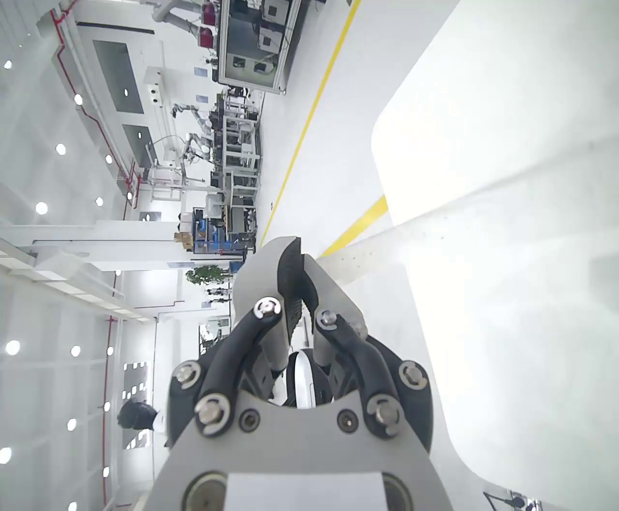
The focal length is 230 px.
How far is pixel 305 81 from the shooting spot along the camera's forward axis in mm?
2301

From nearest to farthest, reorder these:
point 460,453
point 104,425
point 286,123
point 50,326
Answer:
point 460,453 → point 286,123 → point 50,326 → point 104,425

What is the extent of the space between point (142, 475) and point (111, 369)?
3.408 metres

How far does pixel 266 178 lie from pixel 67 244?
5.474 m

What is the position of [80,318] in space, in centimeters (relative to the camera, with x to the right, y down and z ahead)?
(-624.9, 172.0, 615.6)

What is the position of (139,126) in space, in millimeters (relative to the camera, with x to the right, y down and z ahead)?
(-4894, -3951, 6666)

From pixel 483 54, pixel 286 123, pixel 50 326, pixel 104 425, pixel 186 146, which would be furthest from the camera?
pixel 104 425

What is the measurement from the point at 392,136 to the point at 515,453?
1.584ft

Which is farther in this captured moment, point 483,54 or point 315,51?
point 315,51

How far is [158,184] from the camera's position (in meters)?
5.005

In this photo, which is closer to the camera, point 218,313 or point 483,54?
point 483,54

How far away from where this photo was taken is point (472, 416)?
0.279 meters

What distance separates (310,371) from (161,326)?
24.150 ft

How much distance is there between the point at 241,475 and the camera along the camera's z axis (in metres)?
0.051

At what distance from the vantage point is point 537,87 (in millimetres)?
208

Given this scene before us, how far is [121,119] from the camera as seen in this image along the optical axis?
21.391ft

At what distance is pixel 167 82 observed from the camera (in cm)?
572.1

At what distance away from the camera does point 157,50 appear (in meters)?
5.153

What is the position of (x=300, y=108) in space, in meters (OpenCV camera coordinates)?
(-0.013, -1.620, 2.470)

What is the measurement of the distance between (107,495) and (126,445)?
1549 millimetres

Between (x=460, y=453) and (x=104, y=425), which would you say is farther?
(x=104, y=425)

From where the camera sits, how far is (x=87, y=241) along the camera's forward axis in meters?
5.562

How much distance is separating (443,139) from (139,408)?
78.62 inches
